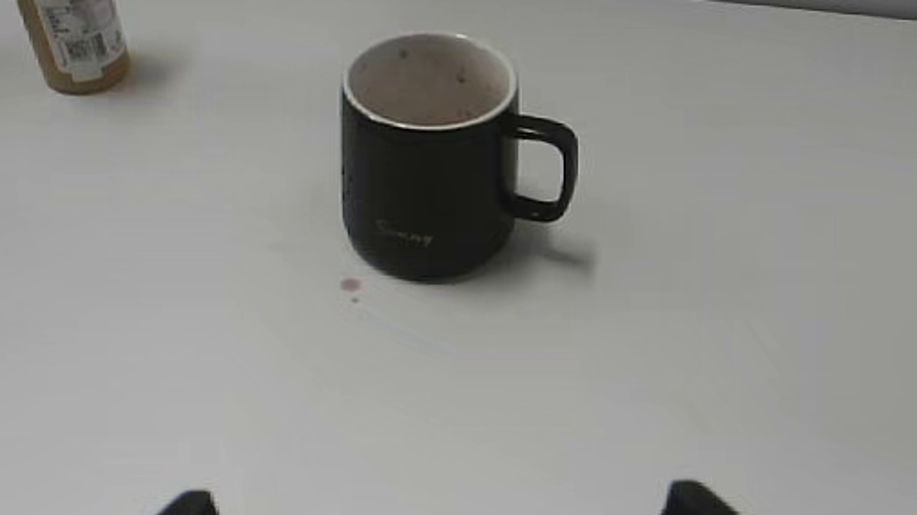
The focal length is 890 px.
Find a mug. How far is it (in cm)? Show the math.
Position in the image: (397, 151)
Endpoints: (460, 35), (460, 276)
Size in pixels = 276 - 35 = 241 px
Physical size ~ 11.5 cm
Distance = focal length * physical size / size in pixels = 890 * 11.5 / 241 = 42.5 cm
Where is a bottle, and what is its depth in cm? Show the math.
Position in the image: (66, 6)
Endpoints: (30, 37), (116, 14)
Size in pixels = sqrt((116 - 30)**2 + (37 - 14)**2) = 89 px
Physical size ~ 4.8 cm
Distance = focal length * physical size / size in pixels = 890 * 4.8 / 89 = 48.0 cm
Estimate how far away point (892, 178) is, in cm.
50.9
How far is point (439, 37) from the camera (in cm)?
42.8
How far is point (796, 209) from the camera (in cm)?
48.9
